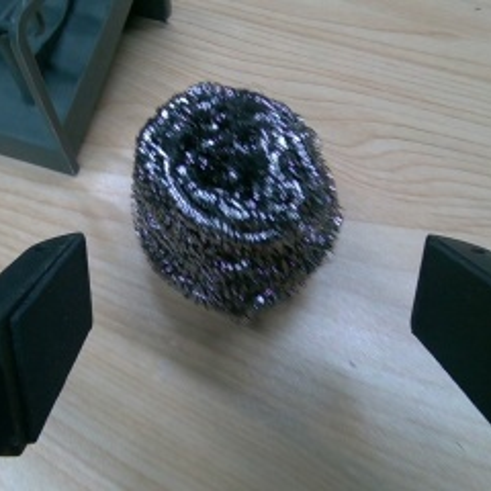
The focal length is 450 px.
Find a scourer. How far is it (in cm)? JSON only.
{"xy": [236, 199], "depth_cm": 10.4}
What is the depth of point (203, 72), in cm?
18.6
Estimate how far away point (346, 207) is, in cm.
15.5
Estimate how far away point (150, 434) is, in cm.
12.4
